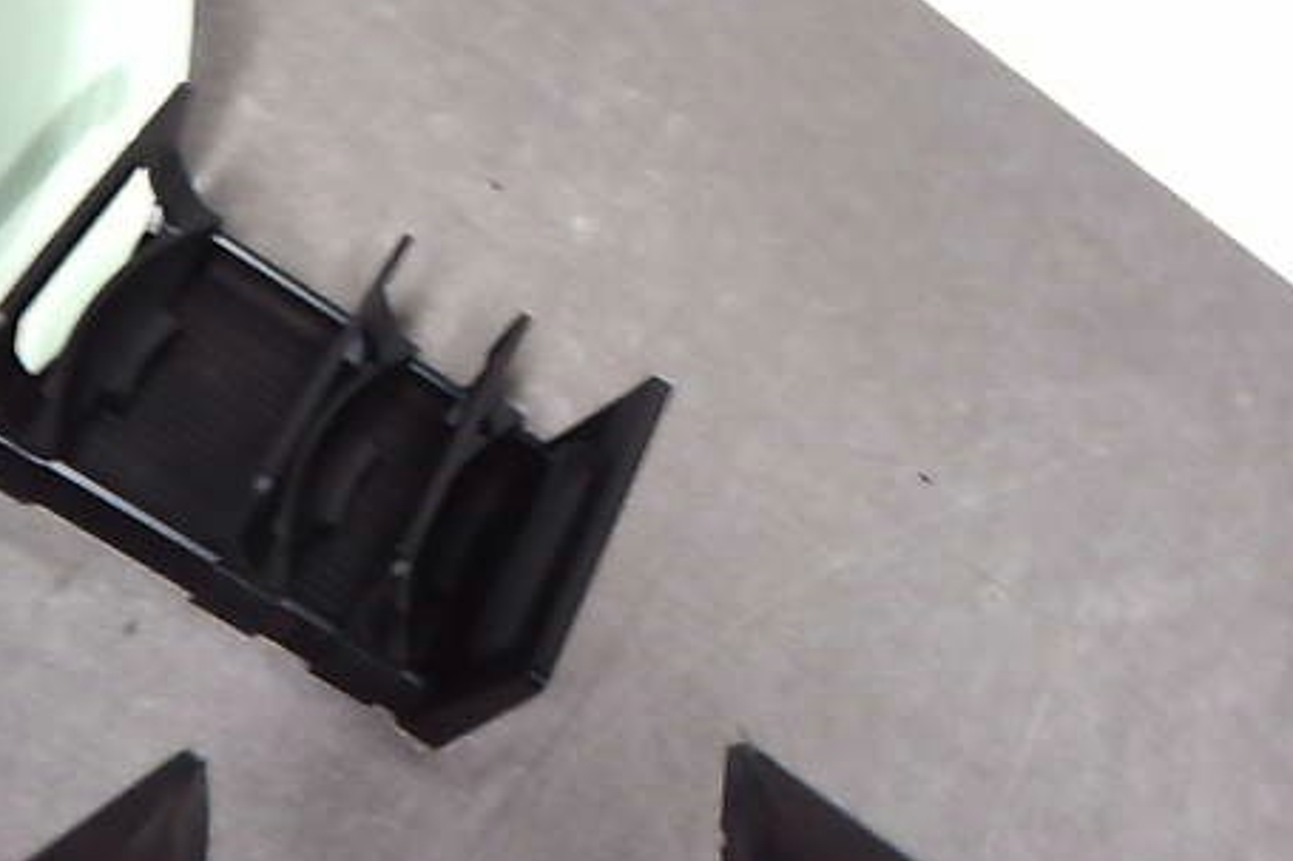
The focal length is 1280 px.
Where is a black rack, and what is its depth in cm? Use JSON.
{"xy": [487, 515], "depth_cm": 43.7}
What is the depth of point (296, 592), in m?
0.39
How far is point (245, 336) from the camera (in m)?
0.43
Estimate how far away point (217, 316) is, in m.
0.43
